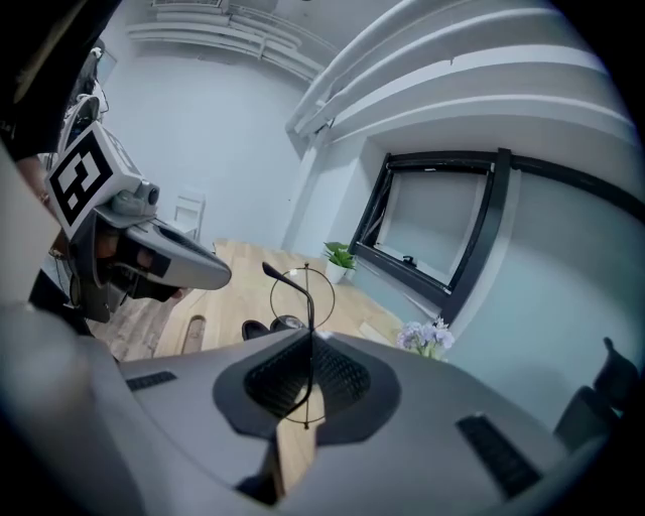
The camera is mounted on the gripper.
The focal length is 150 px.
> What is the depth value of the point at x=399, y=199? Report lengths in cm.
117.9 cm.
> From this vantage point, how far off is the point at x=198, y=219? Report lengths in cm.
158.0 cm.
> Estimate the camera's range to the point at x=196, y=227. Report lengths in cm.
159.6 cm.
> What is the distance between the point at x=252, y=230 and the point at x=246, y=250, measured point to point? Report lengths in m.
1.303 m.
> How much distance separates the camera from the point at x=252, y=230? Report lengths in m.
1.900 m.
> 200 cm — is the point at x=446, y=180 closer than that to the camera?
Yes.
